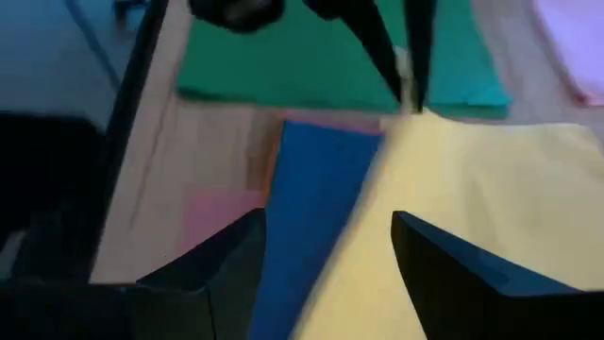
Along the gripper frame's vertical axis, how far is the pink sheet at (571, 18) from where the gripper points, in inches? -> 3.9 inches up
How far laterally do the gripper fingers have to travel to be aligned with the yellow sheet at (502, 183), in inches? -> 6.0 inches right
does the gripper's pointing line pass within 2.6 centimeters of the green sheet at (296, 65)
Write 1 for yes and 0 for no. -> 0
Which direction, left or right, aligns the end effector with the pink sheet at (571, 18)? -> Right
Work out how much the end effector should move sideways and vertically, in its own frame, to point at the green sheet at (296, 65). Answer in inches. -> 0.7 inches left, then 1.9 inches up
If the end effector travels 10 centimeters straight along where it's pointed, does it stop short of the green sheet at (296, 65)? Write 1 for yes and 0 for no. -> 1
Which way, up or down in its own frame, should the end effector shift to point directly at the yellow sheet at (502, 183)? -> Down
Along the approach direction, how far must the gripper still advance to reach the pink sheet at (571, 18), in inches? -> 11.7 inches
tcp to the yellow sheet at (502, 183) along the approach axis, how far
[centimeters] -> 13.5 centimeters
